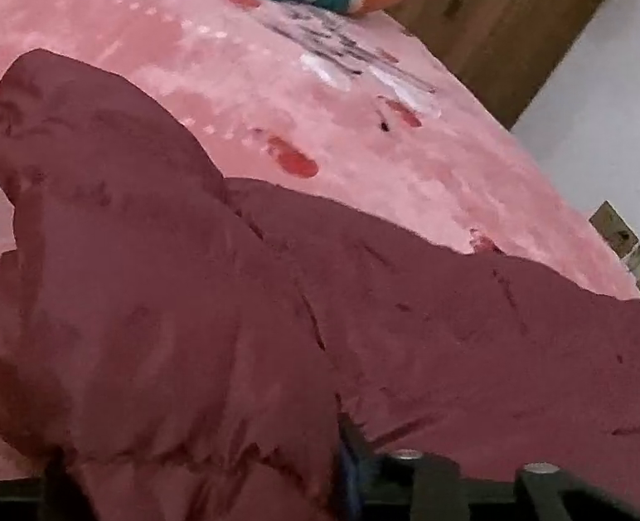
[request] Is it more than 30 cm from the camera to the surface at 451,141? Yes or no?
[reply] yes
[request] Estimate the camera's range to the surface at 222,75. (Unit: centimeters) No need to be exact.
[reply] around 42 cm
[request] Report the depth value at the surface at 148,7. (Unit: centimeters) No need to be exact.
[reply] around 46 cm
[request] What is the depth value of the surface at 593,170? (Unit: centimeters) No need to be exact.
[reply] around 150 cm
[request] Tell me: the surface at 99,58 or the surface at 506,193, which is nearer the camera?
[reply] the surface at 99,58
[request] What's the distance to the surface at 252,90 from the camera position? (Unit: centimeters) No need to be exact.
[reply] around 43 cm
[request] Kindly provide the distance between the surface at 506,193 and the surface at 148,7. (Unit: centimeters) No need to be exact.
[reply] around 36 cm
